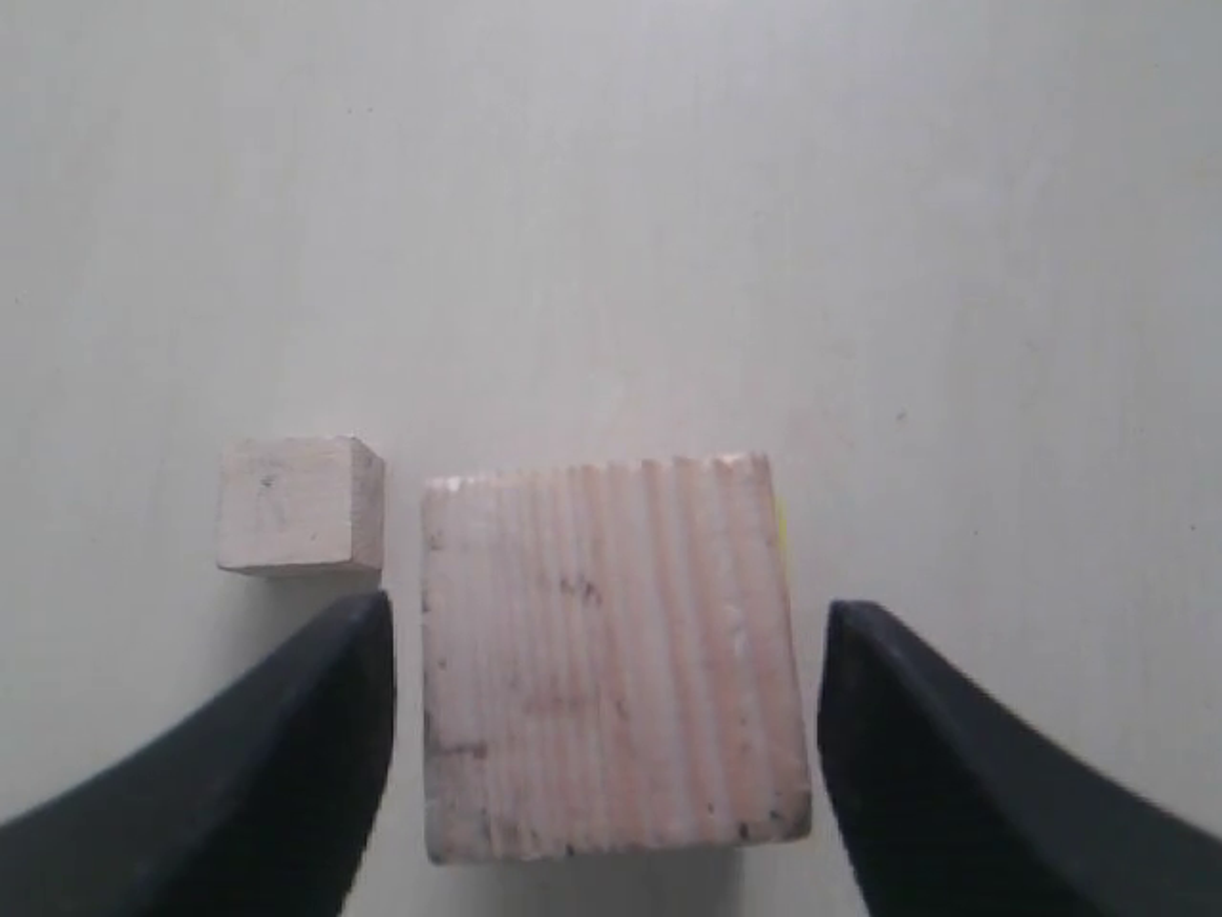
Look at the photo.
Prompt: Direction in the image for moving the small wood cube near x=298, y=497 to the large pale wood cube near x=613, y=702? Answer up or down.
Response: Down

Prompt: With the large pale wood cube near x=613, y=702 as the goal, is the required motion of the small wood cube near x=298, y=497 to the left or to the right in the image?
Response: Right

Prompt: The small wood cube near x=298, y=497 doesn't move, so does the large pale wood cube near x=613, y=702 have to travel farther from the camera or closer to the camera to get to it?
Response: Farther

